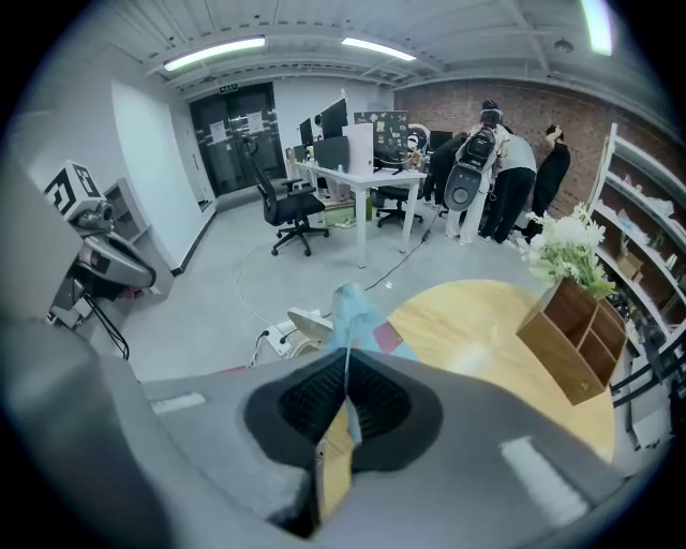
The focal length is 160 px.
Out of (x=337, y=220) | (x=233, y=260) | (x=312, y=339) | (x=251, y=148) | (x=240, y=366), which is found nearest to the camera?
(x=312, y=339)

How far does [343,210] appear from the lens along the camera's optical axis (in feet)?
6.604

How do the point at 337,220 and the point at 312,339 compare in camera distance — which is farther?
the point at 337,220

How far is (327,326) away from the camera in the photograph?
1.168 feet

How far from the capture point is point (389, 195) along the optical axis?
67.09 inches

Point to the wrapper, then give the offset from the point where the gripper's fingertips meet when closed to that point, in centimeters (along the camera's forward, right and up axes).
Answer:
[349,311], offset (2.9, 0.9, 1.7)

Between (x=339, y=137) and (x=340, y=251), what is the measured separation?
1.011m

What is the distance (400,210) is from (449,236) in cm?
71.0

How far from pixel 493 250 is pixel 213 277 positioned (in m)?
3.235

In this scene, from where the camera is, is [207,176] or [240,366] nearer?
[240,366]

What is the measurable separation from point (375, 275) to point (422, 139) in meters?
1.674

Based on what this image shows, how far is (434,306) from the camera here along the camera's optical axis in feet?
0.916

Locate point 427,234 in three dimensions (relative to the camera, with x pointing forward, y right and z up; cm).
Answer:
(180.3, 95.8, 42.5)

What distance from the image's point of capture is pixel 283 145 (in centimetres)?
313.5

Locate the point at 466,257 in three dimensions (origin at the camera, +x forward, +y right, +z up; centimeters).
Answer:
(148.7, 126.8, 12.5)

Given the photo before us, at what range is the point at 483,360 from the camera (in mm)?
189

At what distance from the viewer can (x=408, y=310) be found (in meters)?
0.278

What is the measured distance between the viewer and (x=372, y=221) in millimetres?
2138
